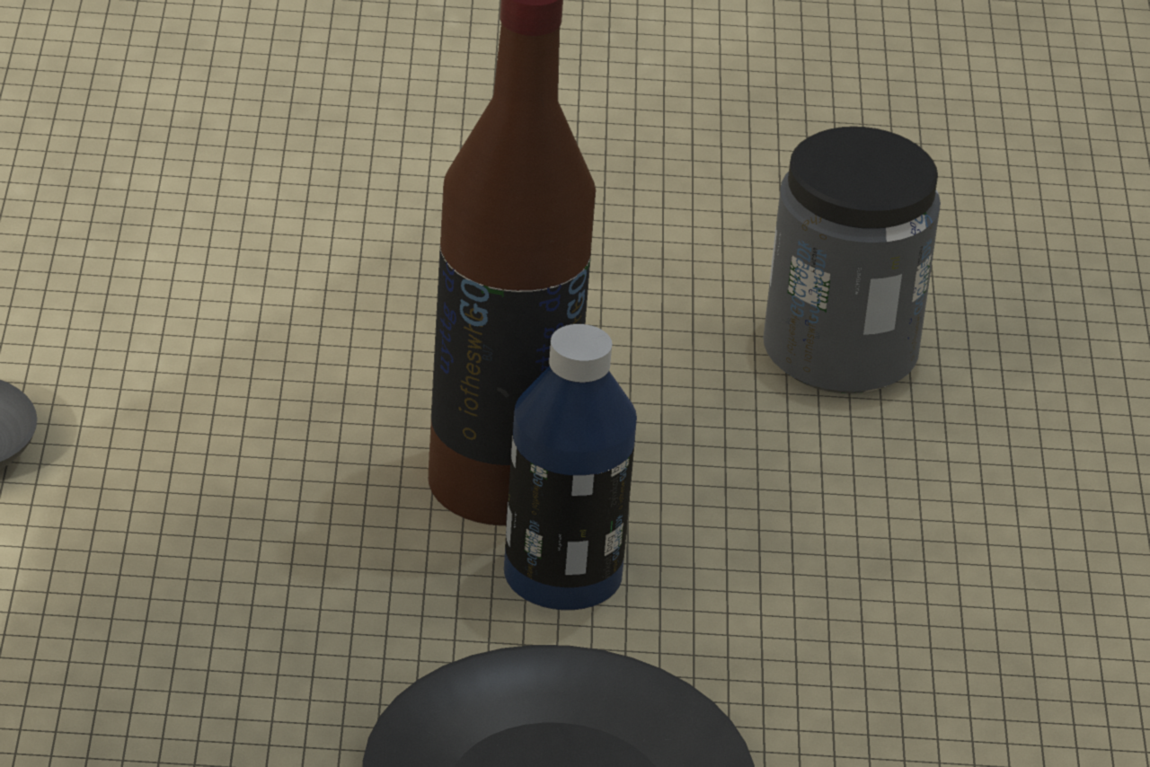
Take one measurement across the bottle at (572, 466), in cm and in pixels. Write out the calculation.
Real size ≈ 6.1 cm
Edges: (510, 462), (632, 471)
Size in the image = sqrt((632 - 510)^2 + (471 - 462)^2) = 122 px
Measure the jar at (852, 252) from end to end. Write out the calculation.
Real size ≈ 14.4 cm
Edges: (832, 392), (870, 127)
Size in the image = sqrt((870 - 832)^2 + (392 - 127)^2) = 268 px
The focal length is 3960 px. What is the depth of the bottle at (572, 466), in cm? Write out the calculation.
Depth = focal length * real size / size in the image = 3960 * 6.1 / 122 = 198.0 cm
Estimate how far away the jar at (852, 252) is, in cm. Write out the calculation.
Depth = focal length * real size / size in the image = 3960 * 14.4 / 268 = 212.8 cm
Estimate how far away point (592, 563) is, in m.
1.980
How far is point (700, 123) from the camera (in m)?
2.361
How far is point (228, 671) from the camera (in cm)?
194.2
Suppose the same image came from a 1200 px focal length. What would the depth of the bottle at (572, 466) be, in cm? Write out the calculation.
Depth = focal length * real size / size in the image = 1200 * 6.1 / 122 = 60.0 cm
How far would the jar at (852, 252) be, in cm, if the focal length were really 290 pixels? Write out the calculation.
Depth = focal length * real size / size in the image = 290 * 14.4 / 268 = 15.6 cm
